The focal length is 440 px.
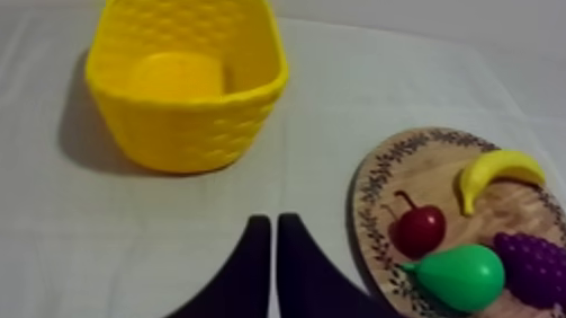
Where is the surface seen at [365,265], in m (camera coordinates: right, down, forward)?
(0.081, 0.104, 0.413)

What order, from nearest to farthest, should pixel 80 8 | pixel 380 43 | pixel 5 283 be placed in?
1. pixel 5 283
2. pixel 80 8
3. pixel 380 43

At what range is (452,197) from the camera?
501 mm

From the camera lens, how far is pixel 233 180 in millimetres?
456

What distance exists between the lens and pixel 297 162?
0.492 m

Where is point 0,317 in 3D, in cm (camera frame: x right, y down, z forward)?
(-23.9, 13.7, 29.6)

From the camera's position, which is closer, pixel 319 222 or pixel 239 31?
pixel 319 222

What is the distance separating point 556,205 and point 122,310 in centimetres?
55.1

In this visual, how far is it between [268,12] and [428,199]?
28.1 centimetres

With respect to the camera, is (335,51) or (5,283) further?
(335,51)

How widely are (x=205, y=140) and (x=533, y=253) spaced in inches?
14.16

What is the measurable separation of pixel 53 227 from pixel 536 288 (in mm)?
494

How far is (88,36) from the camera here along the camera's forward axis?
564 millimetres

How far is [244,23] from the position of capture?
20.68 inches

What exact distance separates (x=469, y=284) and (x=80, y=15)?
0.636 metres

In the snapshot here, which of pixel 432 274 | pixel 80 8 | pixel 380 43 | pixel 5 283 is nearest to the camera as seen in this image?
pixel 5 283

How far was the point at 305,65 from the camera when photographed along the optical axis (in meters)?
0.623

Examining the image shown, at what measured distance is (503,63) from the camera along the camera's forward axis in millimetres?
788

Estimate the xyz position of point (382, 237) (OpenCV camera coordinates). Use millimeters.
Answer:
(100, 79, 428)

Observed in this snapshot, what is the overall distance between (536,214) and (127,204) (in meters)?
0.499

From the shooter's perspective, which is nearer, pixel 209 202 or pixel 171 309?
pixel 171 309

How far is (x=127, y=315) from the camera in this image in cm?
33.1

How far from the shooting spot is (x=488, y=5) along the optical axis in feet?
2.391
